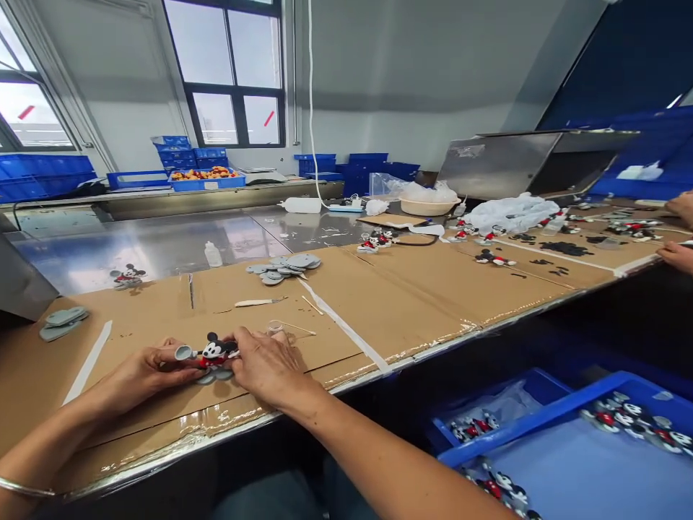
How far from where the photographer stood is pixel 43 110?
2.182 m

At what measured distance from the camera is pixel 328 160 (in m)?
3.115

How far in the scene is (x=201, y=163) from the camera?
7.484ft

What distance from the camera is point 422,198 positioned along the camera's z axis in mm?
1062

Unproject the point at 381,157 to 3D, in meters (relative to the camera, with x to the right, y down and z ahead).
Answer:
(0.454, -1.988, 3.537)

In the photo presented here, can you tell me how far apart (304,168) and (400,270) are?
3252 millimetres

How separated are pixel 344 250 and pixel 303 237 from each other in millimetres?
530

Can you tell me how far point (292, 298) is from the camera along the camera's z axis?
43.4cm

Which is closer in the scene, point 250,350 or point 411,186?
point 250,350

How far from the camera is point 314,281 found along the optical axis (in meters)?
0.504

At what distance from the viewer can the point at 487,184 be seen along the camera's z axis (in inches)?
45.43

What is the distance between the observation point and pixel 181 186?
0.984 meters

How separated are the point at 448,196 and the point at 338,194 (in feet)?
2.323

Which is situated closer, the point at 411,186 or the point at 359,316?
the point at 359,316

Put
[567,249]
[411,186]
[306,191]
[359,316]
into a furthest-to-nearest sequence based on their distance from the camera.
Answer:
[306,191] > [411,186] > [567,249] > [359,316]

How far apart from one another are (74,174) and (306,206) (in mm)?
1292

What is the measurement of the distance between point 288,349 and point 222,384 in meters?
0.106

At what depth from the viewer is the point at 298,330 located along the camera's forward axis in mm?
358

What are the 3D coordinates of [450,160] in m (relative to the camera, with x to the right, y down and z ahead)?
(0.466, -0.629, 1.239)

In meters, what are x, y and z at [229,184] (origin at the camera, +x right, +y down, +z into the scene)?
(-0.619, -0.537, 1.090)

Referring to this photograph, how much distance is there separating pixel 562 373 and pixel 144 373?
4.945 feet

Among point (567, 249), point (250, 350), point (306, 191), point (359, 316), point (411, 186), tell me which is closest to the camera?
point (250, 350)

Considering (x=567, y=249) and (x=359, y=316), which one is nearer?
(x=359, y=316)
